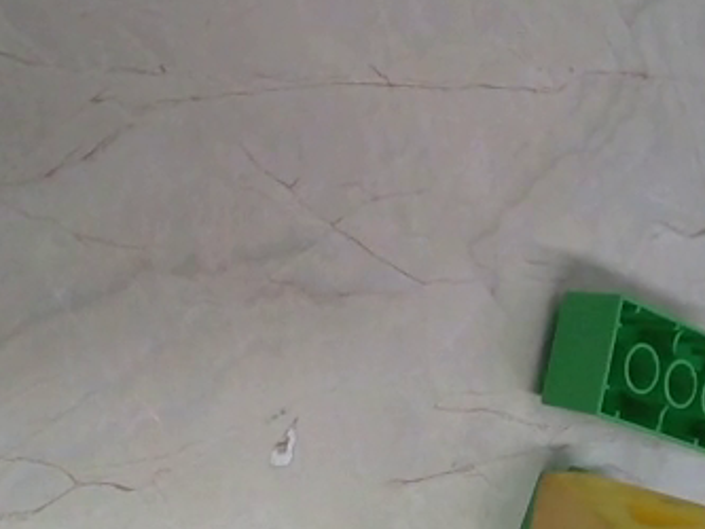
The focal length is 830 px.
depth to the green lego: 0.22 metres
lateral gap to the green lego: right by 0.11 metres
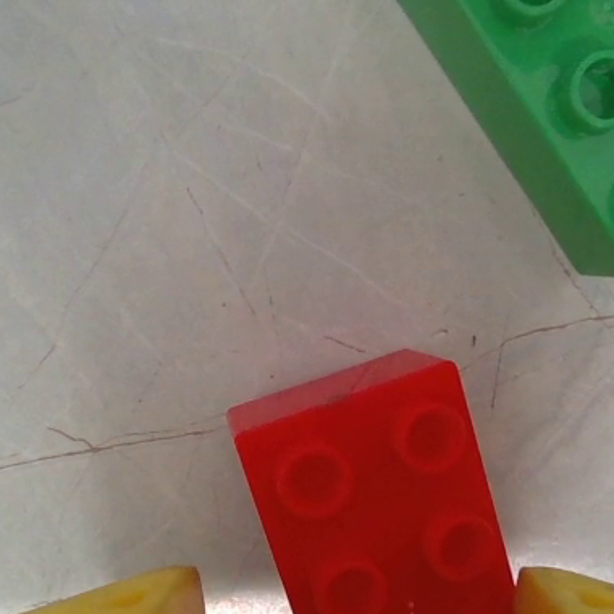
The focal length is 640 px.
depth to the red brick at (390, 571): 0.08 metres
